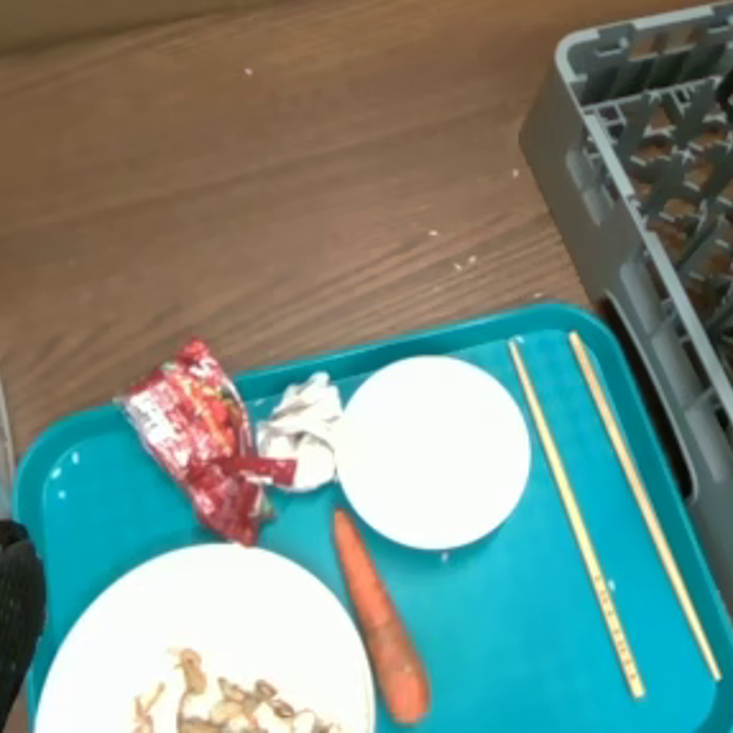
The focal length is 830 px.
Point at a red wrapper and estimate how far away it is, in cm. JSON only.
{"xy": [185, 404], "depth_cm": 53.0}
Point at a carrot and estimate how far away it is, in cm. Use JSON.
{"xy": [399, 670], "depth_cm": 48.0}
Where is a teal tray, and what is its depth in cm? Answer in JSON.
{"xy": [496, 601], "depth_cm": 52.2}
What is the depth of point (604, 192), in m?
0.568
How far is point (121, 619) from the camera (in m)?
0.482
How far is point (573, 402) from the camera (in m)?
0.583
